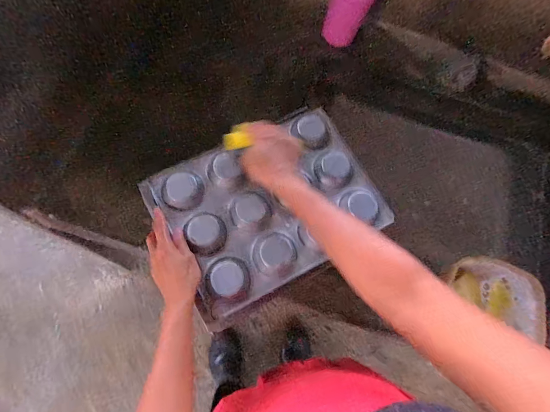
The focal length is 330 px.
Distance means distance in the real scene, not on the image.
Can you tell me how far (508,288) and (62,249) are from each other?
139.1 cm

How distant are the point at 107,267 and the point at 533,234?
134.1 centimetres

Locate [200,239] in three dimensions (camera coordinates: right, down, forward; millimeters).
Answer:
(-109, 49, 478)

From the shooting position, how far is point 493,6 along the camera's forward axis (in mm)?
715

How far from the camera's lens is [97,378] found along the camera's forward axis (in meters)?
1.170

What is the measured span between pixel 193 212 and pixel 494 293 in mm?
537

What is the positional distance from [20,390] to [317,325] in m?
1.051

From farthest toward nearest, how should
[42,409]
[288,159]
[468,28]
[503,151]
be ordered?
[42,409] → [503,151] → [468,28] → [288,159]

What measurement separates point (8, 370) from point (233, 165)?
1.246m

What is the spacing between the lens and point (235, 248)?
0.497 meters

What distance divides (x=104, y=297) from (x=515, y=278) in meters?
1.271

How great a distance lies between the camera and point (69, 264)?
1246 millimetres

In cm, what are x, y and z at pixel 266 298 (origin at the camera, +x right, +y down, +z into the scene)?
(-3.5, 35.3, 125.5)

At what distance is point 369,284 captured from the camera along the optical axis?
1.241 feet

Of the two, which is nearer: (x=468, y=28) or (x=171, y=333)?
(x=171, y=333)

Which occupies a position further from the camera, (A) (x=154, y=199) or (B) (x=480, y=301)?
(B) (x=480, y=301)

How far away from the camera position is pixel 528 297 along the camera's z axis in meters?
0.582

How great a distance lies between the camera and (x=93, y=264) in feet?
4.112

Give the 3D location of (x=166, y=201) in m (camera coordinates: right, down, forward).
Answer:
(-0.165, -0.006, 0.503)

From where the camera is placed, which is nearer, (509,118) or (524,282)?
(524,282)

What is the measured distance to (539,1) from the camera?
2.165ft

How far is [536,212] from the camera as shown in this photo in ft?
2.588

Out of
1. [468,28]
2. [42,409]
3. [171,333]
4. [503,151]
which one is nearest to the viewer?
[171,333]
